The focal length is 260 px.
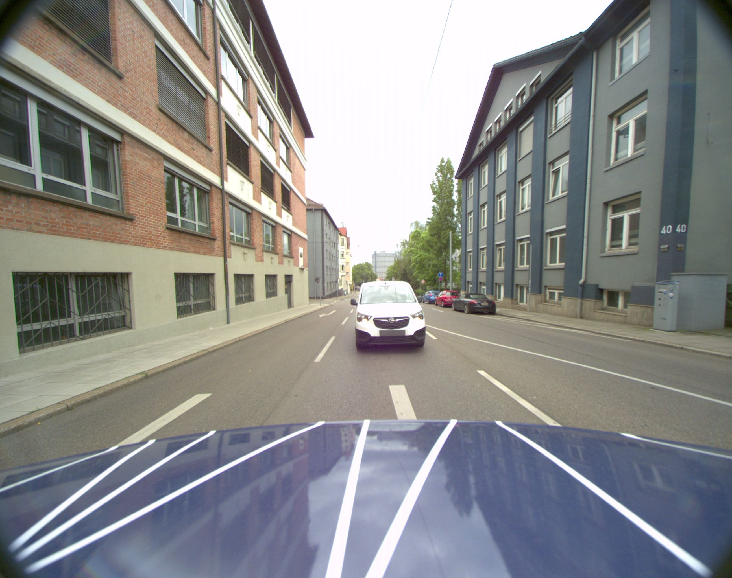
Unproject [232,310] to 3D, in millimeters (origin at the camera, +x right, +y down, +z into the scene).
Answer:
(-6388, 889, 12183)

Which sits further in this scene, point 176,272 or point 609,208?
point 609,208

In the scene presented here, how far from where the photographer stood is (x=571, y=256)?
1309 cm

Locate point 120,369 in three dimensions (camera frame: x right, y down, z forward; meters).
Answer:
(-5.38, 1.69, 5.60)

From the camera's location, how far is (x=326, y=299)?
3813 cm

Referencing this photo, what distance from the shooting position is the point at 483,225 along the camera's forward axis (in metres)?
23.7

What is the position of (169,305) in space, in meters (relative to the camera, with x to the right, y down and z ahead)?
(-6.44, 0.44, 8.33)

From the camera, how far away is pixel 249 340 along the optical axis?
9.14 metres

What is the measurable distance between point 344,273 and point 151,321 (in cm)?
5747

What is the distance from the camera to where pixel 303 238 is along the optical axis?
2588 cm

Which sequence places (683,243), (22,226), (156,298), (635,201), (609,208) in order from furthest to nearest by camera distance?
(609,208) → (635,201) → (683,243) → (156,298) → (22,226)

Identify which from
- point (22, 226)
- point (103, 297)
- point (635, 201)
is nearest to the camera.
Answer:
point (22, 226)

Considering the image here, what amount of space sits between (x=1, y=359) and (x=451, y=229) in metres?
40.1

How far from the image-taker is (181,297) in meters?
9.17

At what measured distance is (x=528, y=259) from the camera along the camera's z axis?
1741cm

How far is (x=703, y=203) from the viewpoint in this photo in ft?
28.4

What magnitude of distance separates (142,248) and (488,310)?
16.3m

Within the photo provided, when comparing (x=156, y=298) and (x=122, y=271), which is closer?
(x=122, y=271)

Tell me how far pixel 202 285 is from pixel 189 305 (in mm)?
1315

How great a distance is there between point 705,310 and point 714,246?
245cm

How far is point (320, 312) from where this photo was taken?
2012 cm

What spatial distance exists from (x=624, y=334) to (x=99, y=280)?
1608 cm
